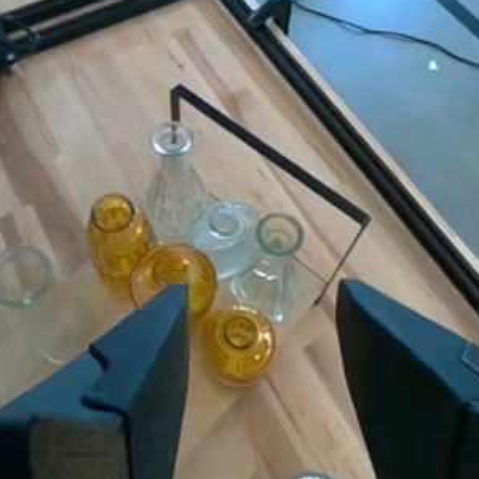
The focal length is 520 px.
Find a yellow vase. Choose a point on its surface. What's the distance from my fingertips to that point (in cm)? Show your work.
Where the fingertips would meet: pixel (266, 302), depth ≈ 10.9 cm
Yellow vase: pixel (240, 334), depth ≈ 39.4 cm
Ahead = object depth − fingertip depth = 39.4 − 10.9 = 28.5 cm
Right of the fingertips ≈ 0.8 cm
Down from the fingertips ≈ 7.3 cm
Distance = √(ahead² + right² + down²) = √(28.5² + 0.8² + 7.3²) = 29.4 cm
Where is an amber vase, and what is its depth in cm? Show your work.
Pixel: (118, 232)
Opposite edges: (86, 230), (140, 257)
Apparent size = √((140 − 86)² + (257 − 230)²) = 60 px
Real size ≈ 5.1 cm
Depth = focal length × real size / apparent size = 520 × 5.1 / 60 = 44.2 cm
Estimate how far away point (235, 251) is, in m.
0.45
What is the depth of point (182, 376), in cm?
9.1
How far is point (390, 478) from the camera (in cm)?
8.0
